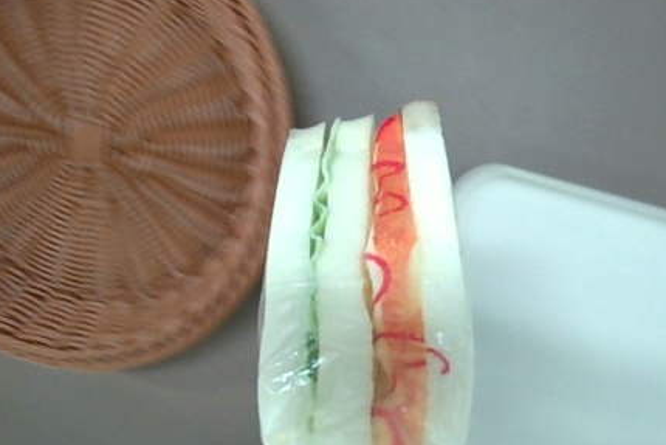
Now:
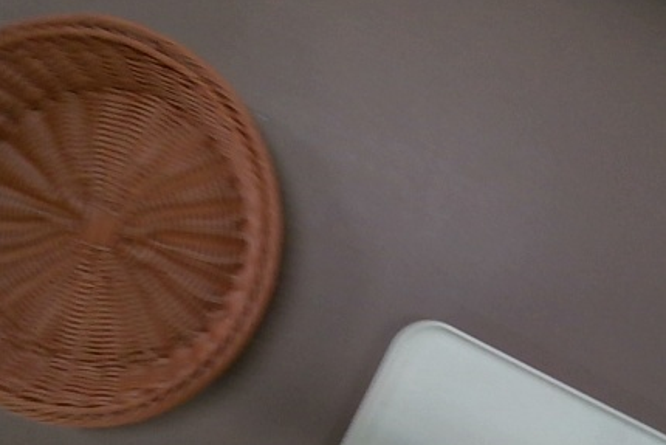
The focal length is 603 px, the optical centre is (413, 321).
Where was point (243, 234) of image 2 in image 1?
[247, 112]
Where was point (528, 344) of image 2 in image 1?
[610, 173]
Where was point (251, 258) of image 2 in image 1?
[262, 137]
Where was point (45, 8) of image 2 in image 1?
out of view
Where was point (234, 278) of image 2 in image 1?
[249, 167]
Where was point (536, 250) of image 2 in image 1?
[601, 51]
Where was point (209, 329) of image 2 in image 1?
[235, 232]
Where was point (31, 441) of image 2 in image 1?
[85, 394]
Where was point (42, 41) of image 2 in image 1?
out of view
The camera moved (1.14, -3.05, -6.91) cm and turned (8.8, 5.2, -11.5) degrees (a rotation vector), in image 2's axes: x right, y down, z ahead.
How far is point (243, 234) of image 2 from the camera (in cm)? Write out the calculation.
Same point in image 1: (247, 112)
Lens distortion: small
With the camera's turn undone = (247, 112) rotated by (-8.8, -5.2, 11.5) degrees = (231, 173)
Parallax in y = 173 - 234 = -61 px
Pixels from centre = 173 - 321 = -148 px
Depth = (focal length * move down - pixels from centre * move ahead) / parallax = (603 * (-3.05) - (-148) * (-6.91)) / (-61) = (-1839.15 - 1022.68) / (-61) = -2861.83 / (-61) = 46.9 cm
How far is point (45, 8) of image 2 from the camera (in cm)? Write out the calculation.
Same point in image 1: out of view, so can't triangulate
Depth by eye: about 47.0 cm
